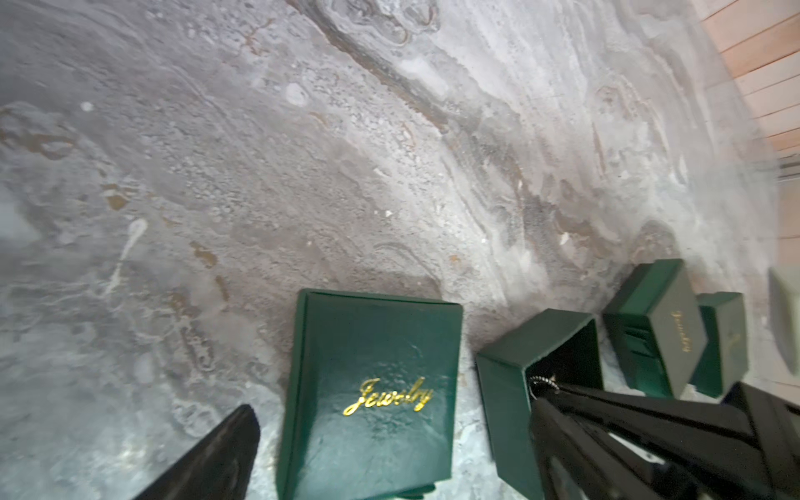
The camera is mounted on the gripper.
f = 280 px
- If the gripper moves 6.1 centimeters in the direction it points, is it still short of the green box at pixel 651,316, or not?
- yep
- What is the lateral distance, with direction, from the gripper tips to the green box at pixel 651,316 in cm?
- Looks like 20 centimeters right.
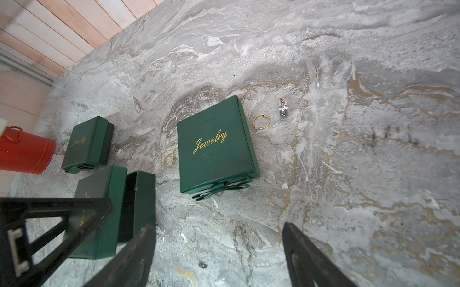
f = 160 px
- If the gripper moves 3.7 centimeters in the direction it points, is it still short of the marble at pixel 358,158, or not?
- yep
- What is the lateral distance, with direction, from the gripper tips to the marble at pixel 358,158 in cm?
- Looks like 13 centimeters right.
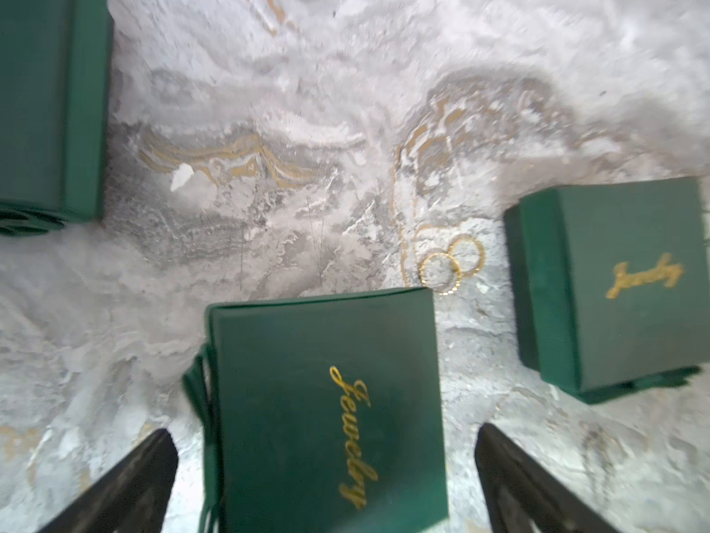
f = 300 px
- If the gripper moves 3 centimeters in the direction it points, is it still short of the small white scrap at pixel 183,173, or not?
- yep
- What is the lateral distance, with direction, from the gripper tips to the small white scrap at pixel 183,173 in cm?
- Looks like 6 centimeters left.
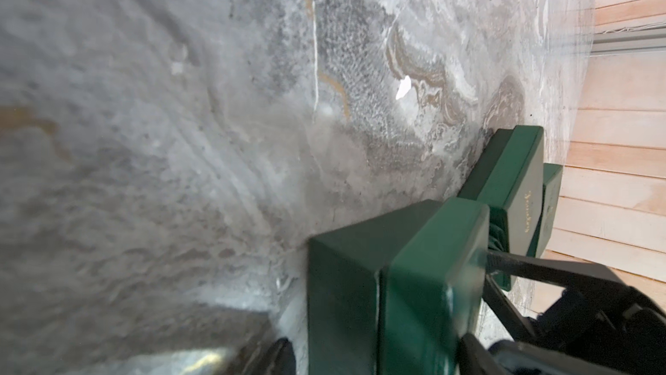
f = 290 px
- If the gripper moves 10 centimeters in the direction it points, is it still short of the green box at pixel 552,171, or not?
- yep
- What is the lateral distance, with direction, from the gripper tips to the green box at pixel 552,171 in cm?
- Looks like 18 centimeters right.
